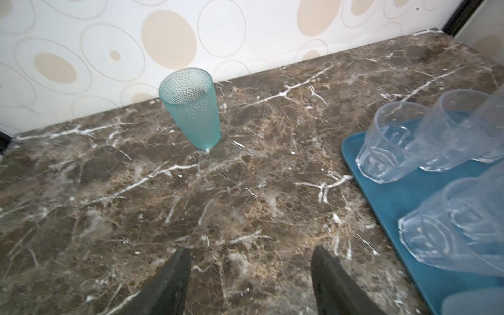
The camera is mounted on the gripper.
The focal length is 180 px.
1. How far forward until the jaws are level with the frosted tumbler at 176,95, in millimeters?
That'd be 230 millimeters.
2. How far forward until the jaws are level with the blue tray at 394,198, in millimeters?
That'd be 148 millimeters.
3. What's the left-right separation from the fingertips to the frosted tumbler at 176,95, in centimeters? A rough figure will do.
Probably 12 centimeters left.
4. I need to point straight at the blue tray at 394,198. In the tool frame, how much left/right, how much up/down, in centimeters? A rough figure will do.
You'd move 22 centimeters right and 8 centimeters down.
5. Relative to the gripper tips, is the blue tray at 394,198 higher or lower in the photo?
The blue tray at 394,198 is higher in the photo.
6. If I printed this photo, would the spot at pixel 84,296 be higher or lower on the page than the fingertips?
The spot at pixel 84,296 is lower in the photo.
